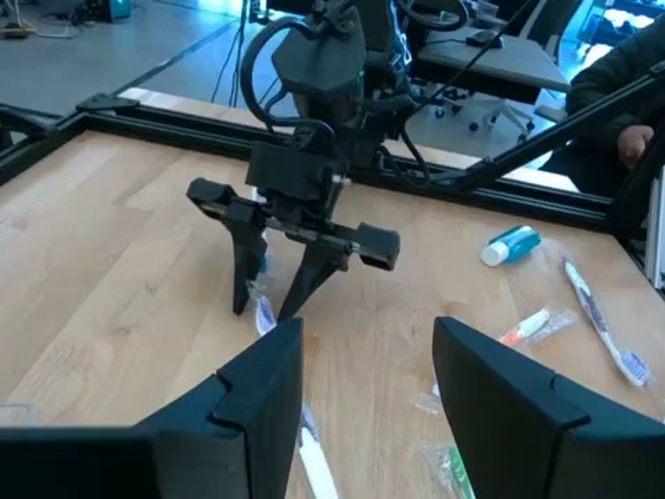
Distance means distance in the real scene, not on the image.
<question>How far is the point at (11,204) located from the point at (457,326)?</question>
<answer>476 millimeters.</answer>
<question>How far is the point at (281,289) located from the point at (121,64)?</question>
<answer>3431 millimeters.</answer>
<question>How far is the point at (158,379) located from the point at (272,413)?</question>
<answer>263 millimeters.</answer>
